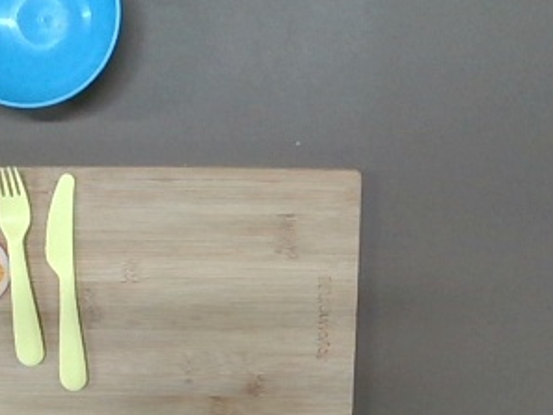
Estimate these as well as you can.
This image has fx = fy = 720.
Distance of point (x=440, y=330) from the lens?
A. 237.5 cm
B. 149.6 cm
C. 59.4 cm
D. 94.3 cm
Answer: C.
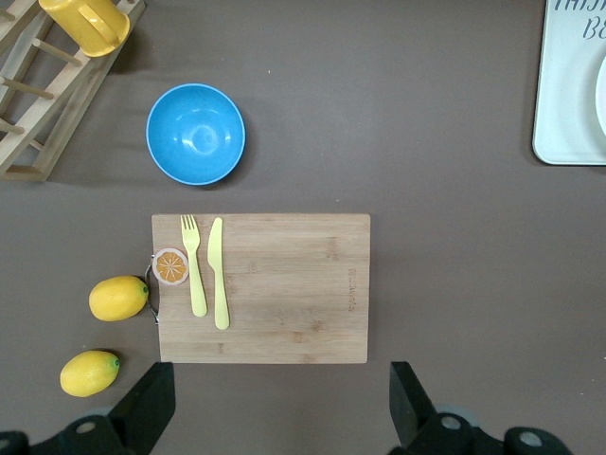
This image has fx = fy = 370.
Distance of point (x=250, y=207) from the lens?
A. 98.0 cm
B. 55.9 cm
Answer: B.
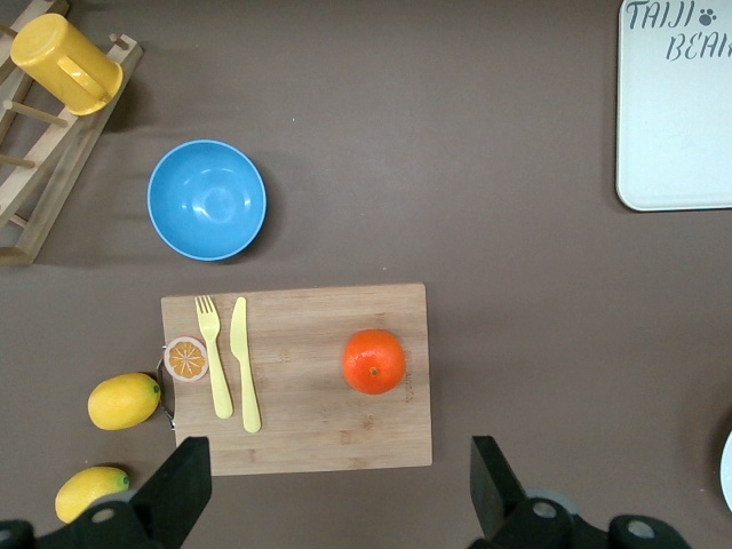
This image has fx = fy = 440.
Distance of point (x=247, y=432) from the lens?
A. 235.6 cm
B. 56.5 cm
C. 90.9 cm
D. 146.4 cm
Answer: B.
